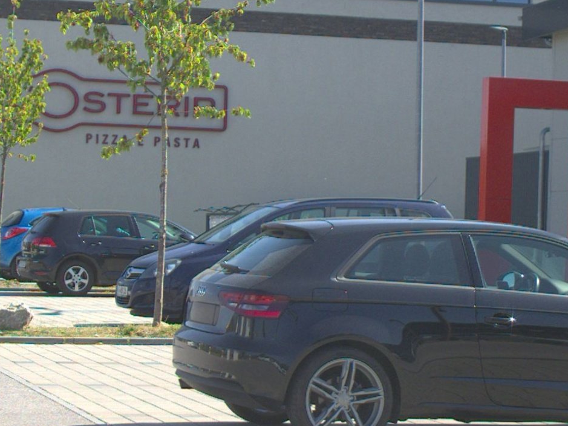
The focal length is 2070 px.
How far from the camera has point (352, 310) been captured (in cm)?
1239

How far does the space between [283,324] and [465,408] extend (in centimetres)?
125

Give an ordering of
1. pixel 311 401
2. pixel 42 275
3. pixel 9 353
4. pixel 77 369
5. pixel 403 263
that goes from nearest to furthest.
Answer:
pixel 311 401
pixel 403 263
pixel 77 369
pixel 9 353
pixel 42 275

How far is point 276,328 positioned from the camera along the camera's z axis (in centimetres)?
1233

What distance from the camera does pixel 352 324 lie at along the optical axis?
12.5 m

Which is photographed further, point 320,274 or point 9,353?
point 9,353

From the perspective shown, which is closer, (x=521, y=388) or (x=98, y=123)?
(x=521, y=388)

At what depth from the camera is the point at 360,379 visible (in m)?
12.5

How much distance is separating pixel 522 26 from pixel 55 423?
129 feet

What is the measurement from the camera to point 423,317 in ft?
41.2

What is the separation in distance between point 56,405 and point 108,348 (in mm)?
6491

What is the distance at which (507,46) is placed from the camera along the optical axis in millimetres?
52010

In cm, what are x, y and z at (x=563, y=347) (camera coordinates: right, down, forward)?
(170, 82, 1273)

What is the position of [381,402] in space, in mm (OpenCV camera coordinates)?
(582, 1126, 12455)

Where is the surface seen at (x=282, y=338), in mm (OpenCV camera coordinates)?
(-12, 747, 12427)

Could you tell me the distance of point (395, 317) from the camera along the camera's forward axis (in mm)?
12491

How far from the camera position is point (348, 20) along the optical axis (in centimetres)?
5092

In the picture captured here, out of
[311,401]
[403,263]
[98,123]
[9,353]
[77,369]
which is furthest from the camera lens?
[98,123]

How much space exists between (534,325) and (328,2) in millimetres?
38250

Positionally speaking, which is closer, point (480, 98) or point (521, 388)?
point (521, 388)

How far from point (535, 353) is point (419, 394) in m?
0.78

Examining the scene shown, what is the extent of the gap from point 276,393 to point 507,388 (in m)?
1.47

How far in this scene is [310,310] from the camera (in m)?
12.5
